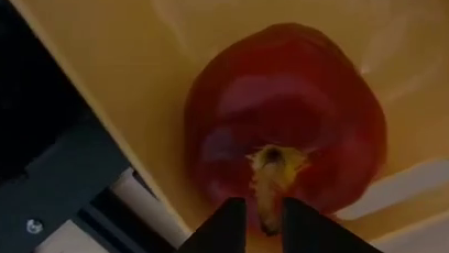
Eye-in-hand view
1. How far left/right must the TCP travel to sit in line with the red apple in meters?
Right 0.006 meters.
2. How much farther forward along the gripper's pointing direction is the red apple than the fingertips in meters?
About 0.011 meters.
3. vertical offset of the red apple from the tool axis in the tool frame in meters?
Up 0.028 meters.
